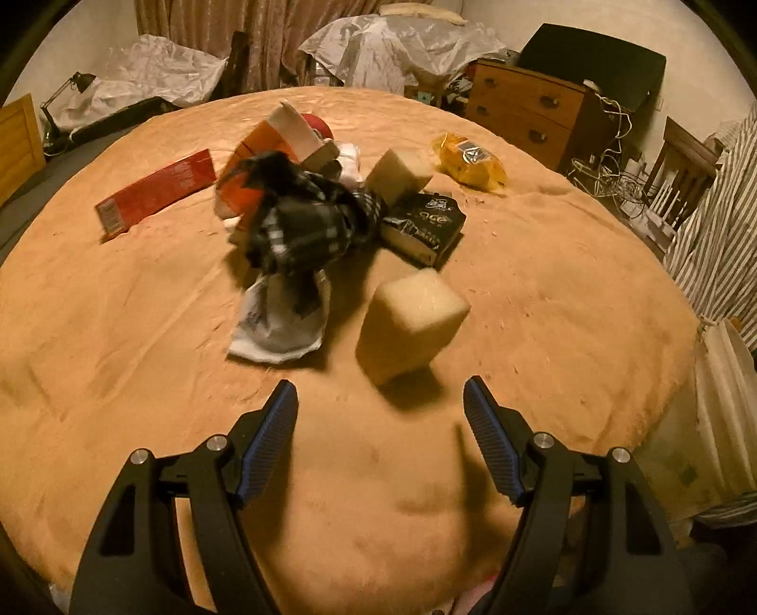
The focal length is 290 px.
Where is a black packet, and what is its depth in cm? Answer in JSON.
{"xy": [424, 227], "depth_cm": 18.5}
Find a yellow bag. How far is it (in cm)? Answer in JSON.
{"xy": [471, 161], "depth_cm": 26.6}
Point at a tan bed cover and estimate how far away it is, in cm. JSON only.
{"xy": [544, 294], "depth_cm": 18.7}
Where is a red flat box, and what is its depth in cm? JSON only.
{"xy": [156, 189], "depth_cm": 18.6}
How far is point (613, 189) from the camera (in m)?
0.747
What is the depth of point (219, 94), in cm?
126.3
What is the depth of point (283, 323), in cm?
12.2
